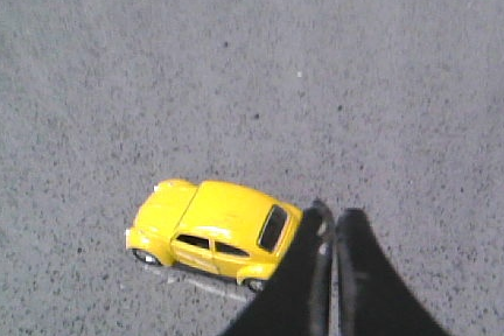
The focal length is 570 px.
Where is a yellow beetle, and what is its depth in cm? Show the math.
Pixel: (221, 228)
Edges: (202, 270), (224, 182)
Apparent size = √((224 − 202)² + (270 − 182)²) = 91 px
Real size ≈ 4.8 cm
Depth = focal length × real size ÷ apparent size = 570 × 4.8 ÷ 91 = 30.1 cm
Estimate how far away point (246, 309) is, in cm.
7.8
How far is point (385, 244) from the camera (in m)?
0.327
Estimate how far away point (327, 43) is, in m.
0.461
